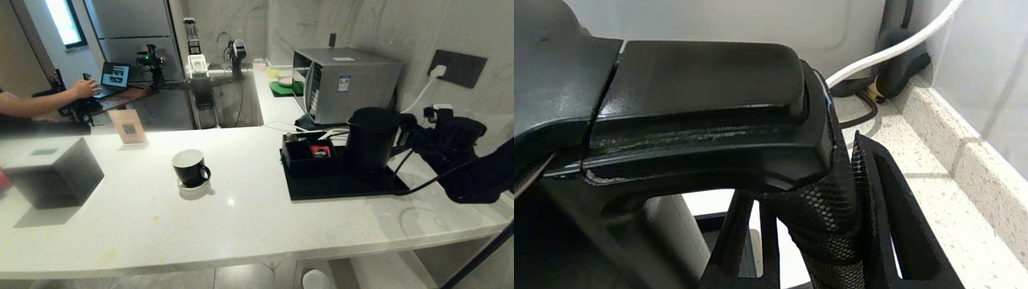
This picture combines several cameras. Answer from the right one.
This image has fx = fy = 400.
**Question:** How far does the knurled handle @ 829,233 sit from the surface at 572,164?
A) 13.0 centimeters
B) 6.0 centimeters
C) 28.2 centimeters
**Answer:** B

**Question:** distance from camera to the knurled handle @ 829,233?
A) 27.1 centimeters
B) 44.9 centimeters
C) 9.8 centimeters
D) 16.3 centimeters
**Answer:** C

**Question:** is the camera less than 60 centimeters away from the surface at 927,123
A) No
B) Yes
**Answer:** B

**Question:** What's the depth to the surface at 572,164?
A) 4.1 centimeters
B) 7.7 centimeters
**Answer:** B

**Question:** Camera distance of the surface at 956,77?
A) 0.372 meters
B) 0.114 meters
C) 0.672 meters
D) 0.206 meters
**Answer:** A

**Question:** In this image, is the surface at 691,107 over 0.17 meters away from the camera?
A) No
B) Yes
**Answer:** A

